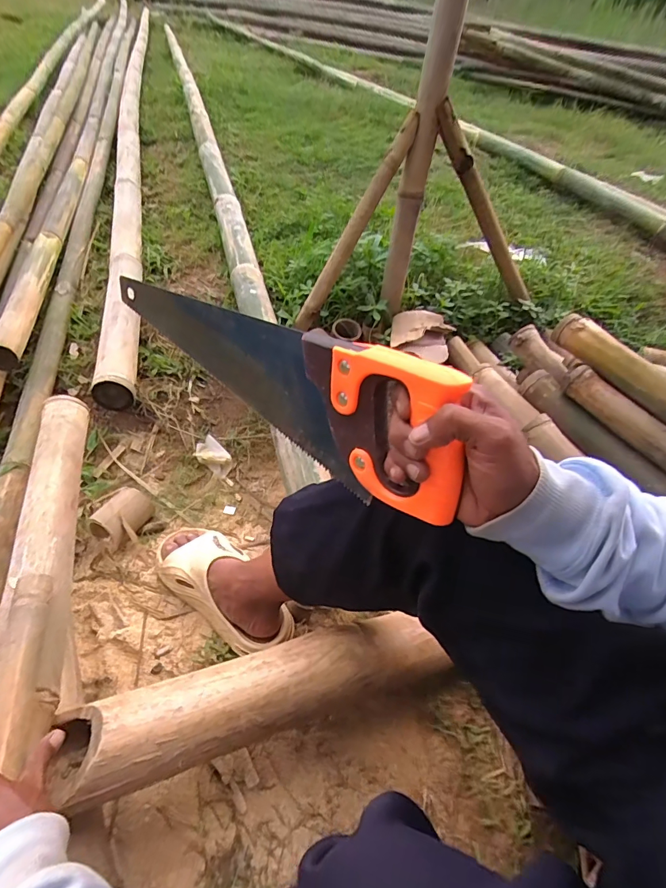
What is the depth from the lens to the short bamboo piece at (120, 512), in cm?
73.0
